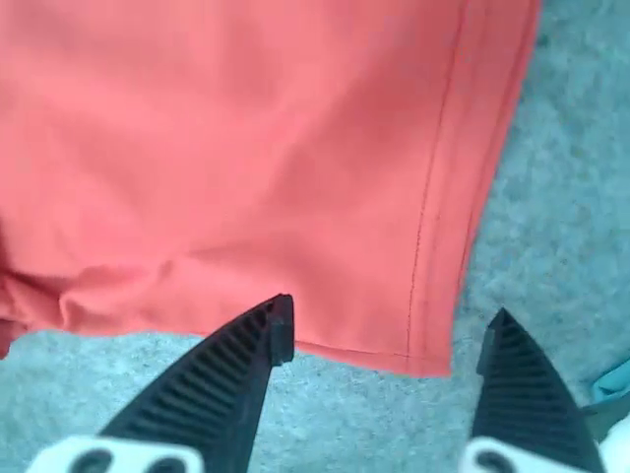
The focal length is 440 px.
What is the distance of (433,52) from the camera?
14.5 centimetres

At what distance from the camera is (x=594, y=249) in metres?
0.178

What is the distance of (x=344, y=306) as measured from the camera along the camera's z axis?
197 millimetres

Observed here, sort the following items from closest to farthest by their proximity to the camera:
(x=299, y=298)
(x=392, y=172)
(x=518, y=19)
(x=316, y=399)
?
(x=518, y=19), (x=392, y=172), (x=299, y=298), (x=316, y=399)

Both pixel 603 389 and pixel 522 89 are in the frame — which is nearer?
pixel 522 89

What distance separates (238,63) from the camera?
15.0cm

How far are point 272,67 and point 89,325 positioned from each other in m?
0.145

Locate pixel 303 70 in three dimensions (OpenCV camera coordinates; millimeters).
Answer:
(-7, -56, 150)

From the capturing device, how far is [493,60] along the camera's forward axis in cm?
14.6

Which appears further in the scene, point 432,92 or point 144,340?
point 144,340

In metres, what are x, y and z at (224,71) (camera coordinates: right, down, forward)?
(-0.034, -0.056, 0.151)

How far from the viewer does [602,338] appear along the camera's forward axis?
0.202m

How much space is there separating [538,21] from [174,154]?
131 mm

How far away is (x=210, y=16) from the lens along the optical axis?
143mm

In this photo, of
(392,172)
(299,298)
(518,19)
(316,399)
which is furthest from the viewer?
(316,399)

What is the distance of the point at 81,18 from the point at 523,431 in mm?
169

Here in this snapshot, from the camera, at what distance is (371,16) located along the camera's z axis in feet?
0.464

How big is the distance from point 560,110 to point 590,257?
6.5 centimetres

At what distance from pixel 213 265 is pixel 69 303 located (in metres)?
0.070

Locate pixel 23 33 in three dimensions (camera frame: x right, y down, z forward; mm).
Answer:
(-101, -68, 148)

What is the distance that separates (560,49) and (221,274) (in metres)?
0.150

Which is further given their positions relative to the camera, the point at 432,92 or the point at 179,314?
the point at 179,314

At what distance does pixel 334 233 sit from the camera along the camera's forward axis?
0.179 meters
